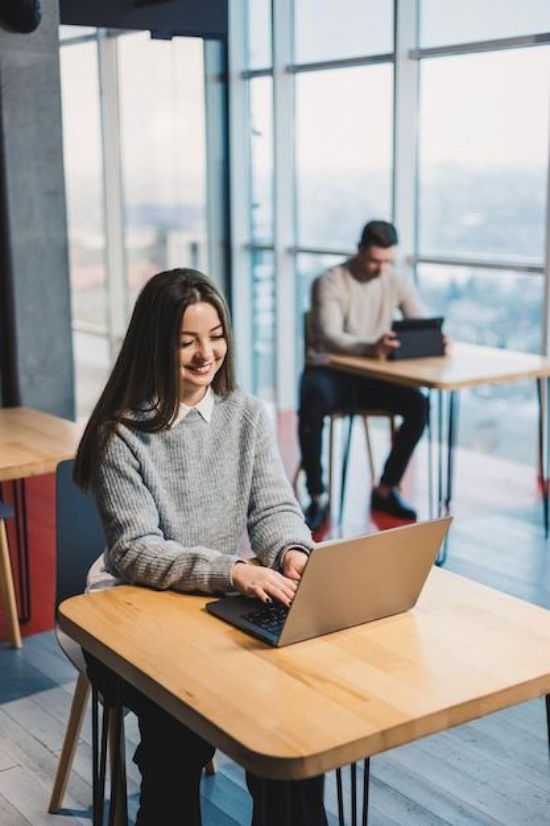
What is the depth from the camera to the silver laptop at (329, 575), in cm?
176.4
